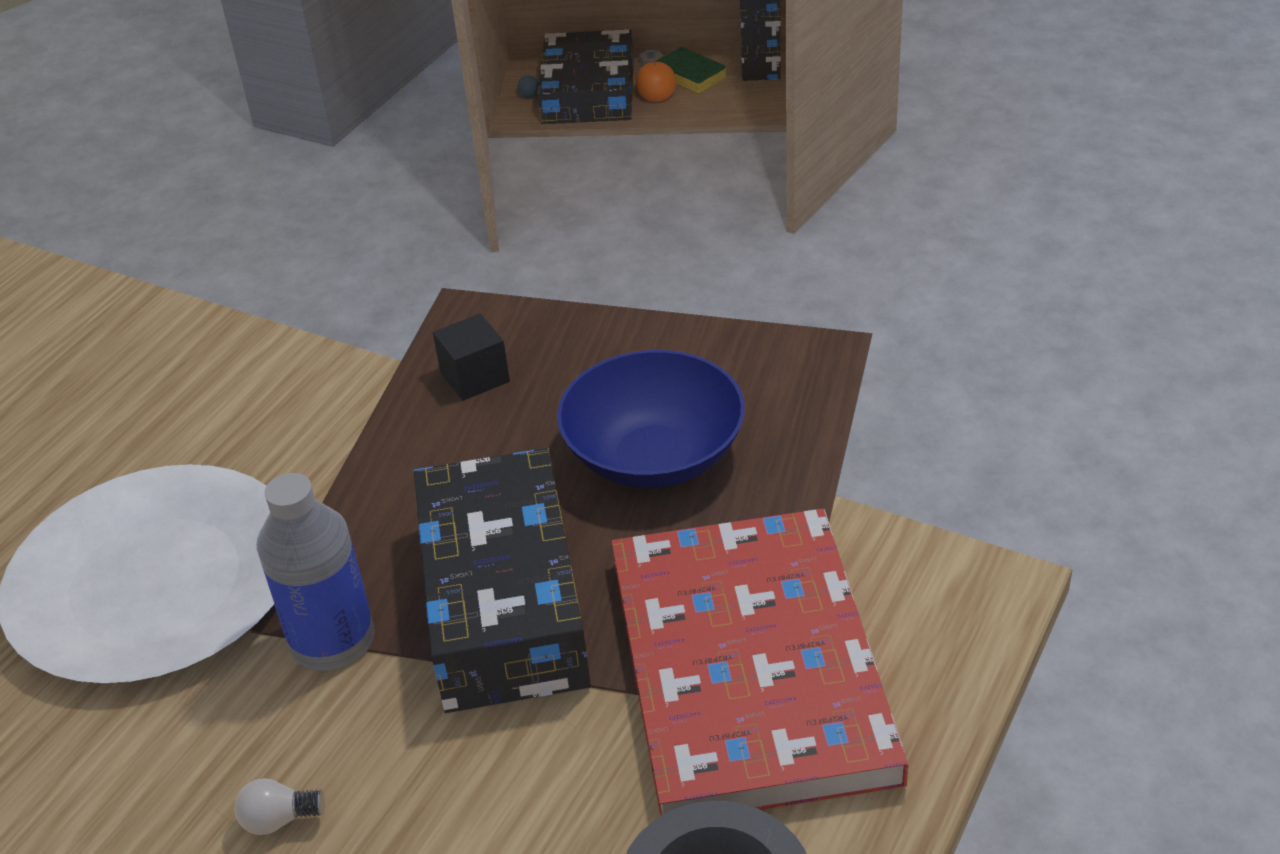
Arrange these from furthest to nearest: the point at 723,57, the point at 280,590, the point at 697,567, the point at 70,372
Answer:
1. the point at 723,57
2. the point at 70,372
3. the point at 697,567
4. the point at 280,590

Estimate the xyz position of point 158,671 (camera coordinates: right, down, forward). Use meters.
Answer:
(-0.329, 0.167, 1.090)

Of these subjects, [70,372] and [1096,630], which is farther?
[1096,630]

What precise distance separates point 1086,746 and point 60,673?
113.3 centimetres

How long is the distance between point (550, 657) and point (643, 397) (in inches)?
11.46

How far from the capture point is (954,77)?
284.8 cm

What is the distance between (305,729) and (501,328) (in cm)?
43.3

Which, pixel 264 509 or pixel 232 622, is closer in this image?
pixel 232 622

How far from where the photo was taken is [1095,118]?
271.8cm

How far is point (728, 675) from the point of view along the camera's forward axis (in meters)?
1.05

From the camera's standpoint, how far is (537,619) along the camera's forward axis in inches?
41.15

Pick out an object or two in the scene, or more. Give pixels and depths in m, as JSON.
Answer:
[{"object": "cube", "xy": [471, 356], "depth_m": 1.284}, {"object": "book", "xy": [754, 666], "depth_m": 1.051}]

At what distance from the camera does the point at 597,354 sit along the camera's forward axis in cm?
134.1

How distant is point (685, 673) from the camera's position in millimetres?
1050

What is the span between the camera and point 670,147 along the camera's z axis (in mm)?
2736

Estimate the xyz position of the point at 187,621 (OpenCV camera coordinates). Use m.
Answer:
(-0.324, 0.139, 1.140)

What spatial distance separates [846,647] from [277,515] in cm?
38.2

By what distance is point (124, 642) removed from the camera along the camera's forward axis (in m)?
1.13
